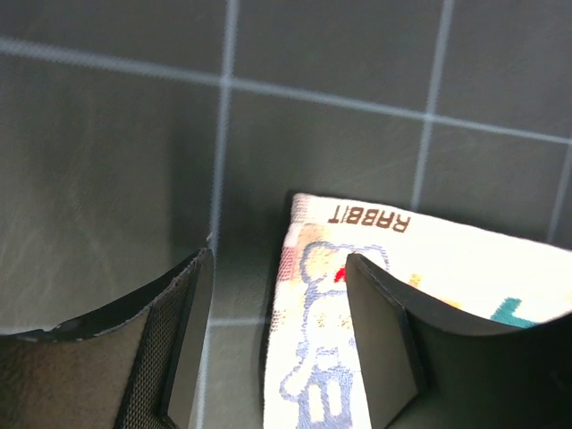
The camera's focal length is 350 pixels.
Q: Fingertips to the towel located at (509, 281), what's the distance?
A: 15.2 cm.
